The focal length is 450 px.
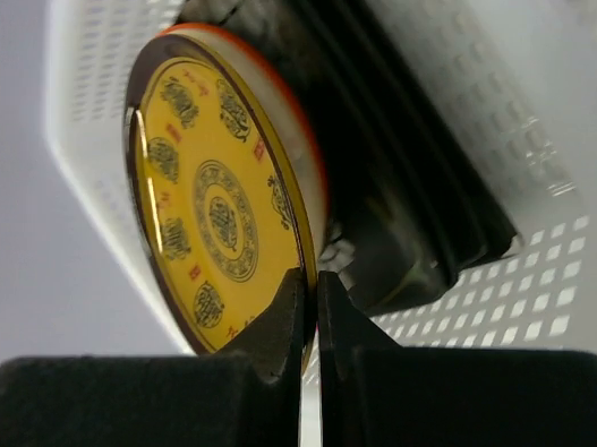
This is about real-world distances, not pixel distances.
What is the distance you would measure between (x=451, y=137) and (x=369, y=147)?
0.037 metres

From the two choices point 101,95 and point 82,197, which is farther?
point 82,197

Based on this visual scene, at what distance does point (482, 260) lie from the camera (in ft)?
0.685

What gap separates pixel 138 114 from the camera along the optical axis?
21.9 cm

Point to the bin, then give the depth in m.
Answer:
[513, 146], 0.208 m

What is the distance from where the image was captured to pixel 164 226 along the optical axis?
0.241 metres

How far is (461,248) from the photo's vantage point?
20.0 centimetres

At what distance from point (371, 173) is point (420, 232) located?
37 millimetres

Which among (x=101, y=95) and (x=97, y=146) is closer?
(x=101, y=95)

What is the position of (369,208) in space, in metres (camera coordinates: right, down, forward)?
(0.036, -0.007, 0.224)

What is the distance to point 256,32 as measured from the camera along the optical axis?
22.2cm

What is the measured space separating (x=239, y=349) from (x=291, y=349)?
10 millimetres

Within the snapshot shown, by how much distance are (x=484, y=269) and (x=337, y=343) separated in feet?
0.624

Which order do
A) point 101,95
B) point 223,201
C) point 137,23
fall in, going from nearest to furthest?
point 223,201 → point 137,23 → point 101,95

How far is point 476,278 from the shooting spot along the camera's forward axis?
25.7 centimetres

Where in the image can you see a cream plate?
(300,146)

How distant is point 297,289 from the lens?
0.420ft

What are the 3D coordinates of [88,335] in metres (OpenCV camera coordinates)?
(-0.220, 0.118, 0.474)

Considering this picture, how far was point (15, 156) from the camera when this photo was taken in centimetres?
33.9
